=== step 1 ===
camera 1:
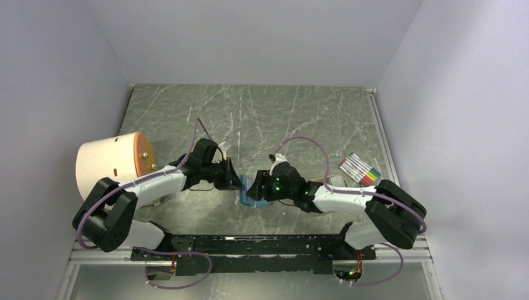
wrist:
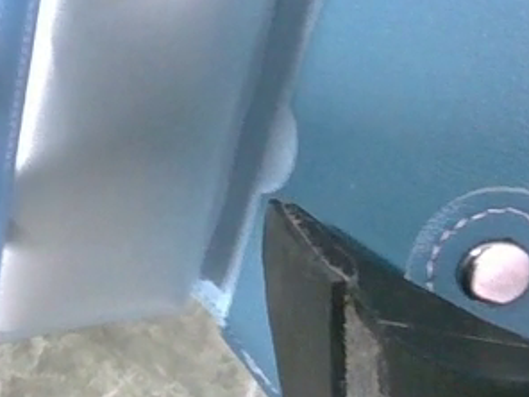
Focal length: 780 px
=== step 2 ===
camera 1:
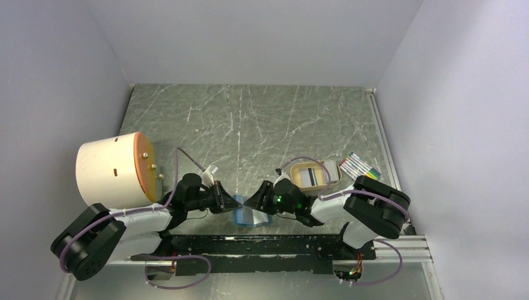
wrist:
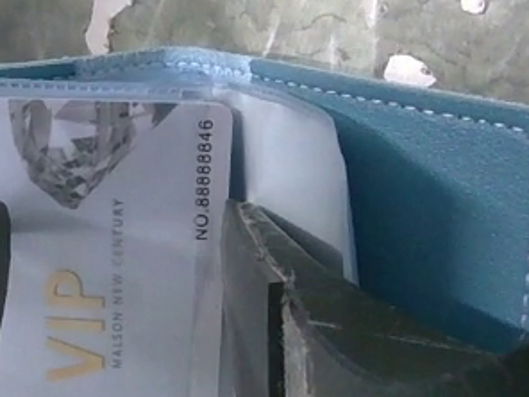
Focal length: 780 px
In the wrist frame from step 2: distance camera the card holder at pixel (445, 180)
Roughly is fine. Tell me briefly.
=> Around 119 millimeters.
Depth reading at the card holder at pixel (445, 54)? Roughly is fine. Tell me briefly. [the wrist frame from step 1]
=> The card holder at pixel (445, 54) sits about 132 millimeters away.
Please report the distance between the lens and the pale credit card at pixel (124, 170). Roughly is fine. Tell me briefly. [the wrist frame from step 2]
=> Depth: 141 millimeters.
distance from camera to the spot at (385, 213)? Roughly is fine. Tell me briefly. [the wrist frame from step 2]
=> The camera is 130 millimeters from the spot at (385, 213).
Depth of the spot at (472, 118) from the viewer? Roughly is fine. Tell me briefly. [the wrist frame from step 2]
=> Looks like 113 millimeters.
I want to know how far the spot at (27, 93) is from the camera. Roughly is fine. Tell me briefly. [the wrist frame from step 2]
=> 136 millimeters or so.
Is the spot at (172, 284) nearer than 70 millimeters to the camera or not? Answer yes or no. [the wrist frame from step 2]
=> no
